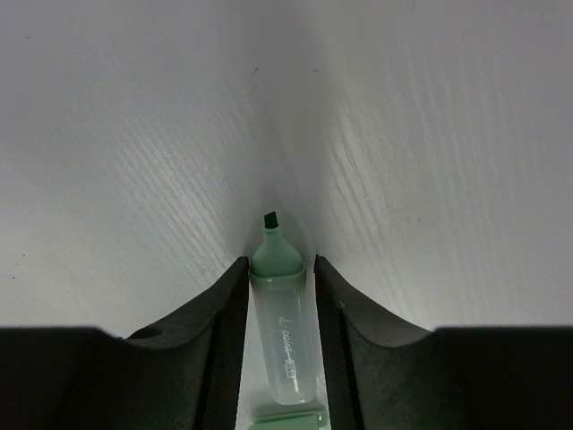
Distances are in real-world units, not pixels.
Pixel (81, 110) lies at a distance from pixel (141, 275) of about 0.071 m.
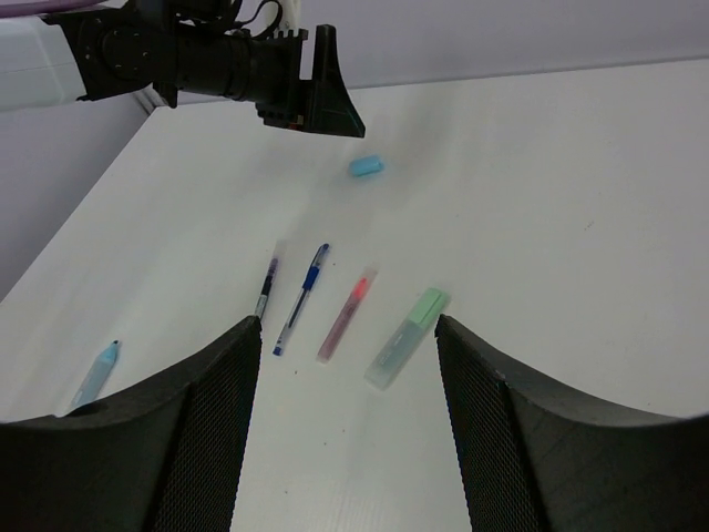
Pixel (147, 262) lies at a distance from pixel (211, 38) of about 0.365 m.
